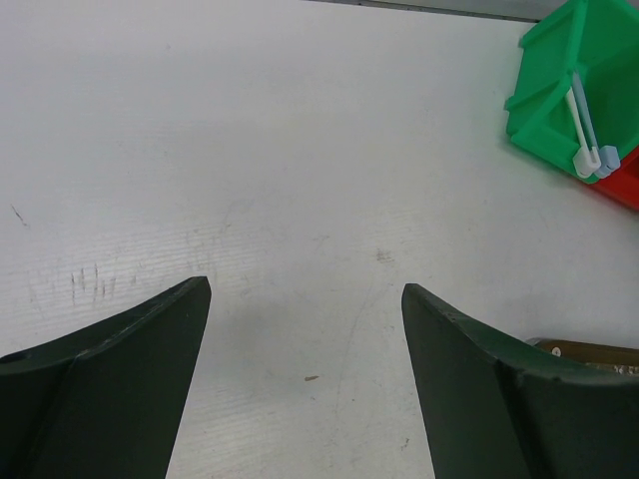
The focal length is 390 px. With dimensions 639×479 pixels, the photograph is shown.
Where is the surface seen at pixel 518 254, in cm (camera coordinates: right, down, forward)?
(22.3, 1.2, 43.2)

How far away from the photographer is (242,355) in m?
0.32

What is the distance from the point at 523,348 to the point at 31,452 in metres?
0.10

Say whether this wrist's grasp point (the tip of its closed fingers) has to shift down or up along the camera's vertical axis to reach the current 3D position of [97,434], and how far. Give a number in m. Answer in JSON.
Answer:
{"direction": "down", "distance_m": 0.021}

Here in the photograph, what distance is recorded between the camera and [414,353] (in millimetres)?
131

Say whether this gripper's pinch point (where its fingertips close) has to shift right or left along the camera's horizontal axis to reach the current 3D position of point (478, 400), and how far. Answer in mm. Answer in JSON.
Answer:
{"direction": "right", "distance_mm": 38}

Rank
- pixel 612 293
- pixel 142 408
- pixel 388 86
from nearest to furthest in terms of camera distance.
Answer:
pixel 142 408, pixel 388 86, pixel 612 293

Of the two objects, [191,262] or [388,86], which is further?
[388,86]

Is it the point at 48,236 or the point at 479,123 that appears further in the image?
the point at 479,123

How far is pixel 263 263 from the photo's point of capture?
1.105ft

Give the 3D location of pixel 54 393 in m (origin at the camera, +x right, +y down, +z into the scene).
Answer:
(-0.044, 0.025, 0.064)

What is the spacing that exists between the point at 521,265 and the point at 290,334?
10.71 inches

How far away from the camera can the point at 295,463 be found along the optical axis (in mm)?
327

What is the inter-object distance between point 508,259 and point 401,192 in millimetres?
147

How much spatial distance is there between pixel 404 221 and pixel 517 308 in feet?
0.54

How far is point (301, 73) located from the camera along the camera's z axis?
0.37 m

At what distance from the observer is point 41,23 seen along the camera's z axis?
0.986 ft

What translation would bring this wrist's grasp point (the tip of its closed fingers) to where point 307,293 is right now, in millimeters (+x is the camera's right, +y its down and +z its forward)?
(-4, 27, 197)

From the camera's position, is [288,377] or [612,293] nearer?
[288,377]

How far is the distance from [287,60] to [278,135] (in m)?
0.07

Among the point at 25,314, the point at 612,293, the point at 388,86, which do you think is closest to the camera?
the point at 25,314

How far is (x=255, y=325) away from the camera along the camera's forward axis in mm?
329

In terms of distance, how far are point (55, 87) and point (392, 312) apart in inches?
13.34

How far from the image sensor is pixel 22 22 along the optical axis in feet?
0.97

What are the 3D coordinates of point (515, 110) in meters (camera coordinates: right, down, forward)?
(0.221, -0.149, 0.433)

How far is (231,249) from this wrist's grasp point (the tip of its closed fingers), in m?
0.19

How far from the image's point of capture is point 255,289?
0.33m
